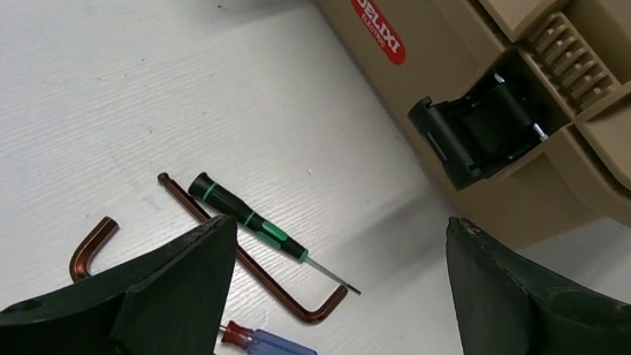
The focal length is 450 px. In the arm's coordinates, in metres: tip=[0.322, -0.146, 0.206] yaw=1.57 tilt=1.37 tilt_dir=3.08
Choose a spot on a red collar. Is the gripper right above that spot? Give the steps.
Red collar: at (236, 334)
Going straight down, the gripper lands at: (268, 322)
Gap right in the image ≈ -0.021 m
Gap up in the image ≈ -0.011 m
Image right, in the arm's axes = (cos(yaw), sin(yaw)) = (cos(1.57), sin(1.57)) = (0.001, 1.000)
Image up, in the arm's axes = (-sin(yaw), cos(yaw)) = (-1.000, 0.001)
Move = gap right × image right + gap up × image up = -0.021 × (0.001, 1.000) + (-0.011) × (-1.000, 0.001) = (0.011, -0.021) m
New position = tip + move = (0.322, -0.146) + (0.011, -0.021) = (0.333, -0.167) m
Length of the move = √(0.011² + (-0.021)²) = 0.024 m
Lined up (within 0.02 m)? 0.024 ≥ 0.02, so no
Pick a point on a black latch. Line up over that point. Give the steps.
Black latch: at (473, 131)
Going straight down, the gripper lands at: (268, 322)
Gap right in the image ≈ 0.085 m
Gap up in the image ≈ 0.080 m
Image right, in the arm's axes = (cos(yaw), sin(yaw)) = (cos(1.57), sin(1.57)) = (0.001, 1.000)
Image up, in the arm's axes = (-sin(yaw), cos(yaw)) = (-1.000, 0.001)
Move = gap right × image right + gap up × image up = 0.085 × (0.001, 1.000) + 0.080 × (-1.000, 0.001) = (-0.080, 0.085) m
New position = tip + move = (0.322, -0.146) + (-0.080, 0.085) = (0.242, -0.061) m
Length of the move = √((-0.080)² + 0.085²) = 0.117 m
Lined up before moving (within 0.02 m)? 0.117 ≥ 0.02, so no
